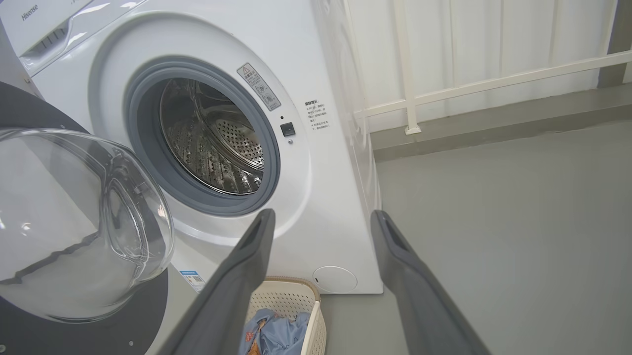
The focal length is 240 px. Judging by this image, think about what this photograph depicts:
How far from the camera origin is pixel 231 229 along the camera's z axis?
1.979 feet

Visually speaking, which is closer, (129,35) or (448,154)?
(129,35)

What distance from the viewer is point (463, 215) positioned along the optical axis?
2.518 ft

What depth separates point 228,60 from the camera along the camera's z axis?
38.6 centimetres

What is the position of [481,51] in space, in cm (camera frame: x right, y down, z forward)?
(72.7, -64.1, 103.6)

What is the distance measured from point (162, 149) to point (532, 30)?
142.3 cm

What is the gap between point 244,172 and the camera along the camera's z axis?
2.908 ft

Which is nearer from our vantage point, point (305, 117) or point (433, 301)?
point (433, 301)

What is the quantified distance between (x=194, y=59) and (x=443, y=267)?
715 mm

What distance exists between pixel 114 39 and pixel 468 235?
91.8 centimetres

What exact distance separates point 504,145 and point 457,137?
190mm

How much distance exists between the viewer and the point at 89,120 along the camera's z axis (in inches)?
19.27

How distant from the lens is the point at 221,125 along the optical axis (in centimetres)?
86.0

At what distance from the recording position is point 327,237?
1.728 feet

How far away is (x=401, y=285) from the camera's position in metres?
0.07

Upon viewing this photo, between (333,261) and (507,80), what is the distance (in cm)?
115.2

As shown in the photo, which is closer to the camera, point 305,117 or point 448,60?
point 305,117

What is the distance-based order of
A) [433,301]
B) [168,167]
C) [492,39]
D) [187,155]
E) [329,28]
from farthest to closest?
[492,39], [187,155], [168,167], [329,28], [433,301]

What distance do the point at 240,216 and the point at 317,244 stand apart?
0.19 metres

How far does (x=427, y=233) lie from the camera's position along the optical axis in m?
0.75

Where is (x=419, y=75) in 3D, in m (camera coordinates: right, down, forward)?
(0.503, -0.585, 1.159)

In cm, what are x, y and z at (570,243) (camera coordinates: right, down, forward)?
(62.3, 11.5, 56.6)

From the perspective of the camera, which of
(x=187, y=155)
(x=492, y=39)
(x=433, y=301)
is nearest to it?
(x=433, y=301)
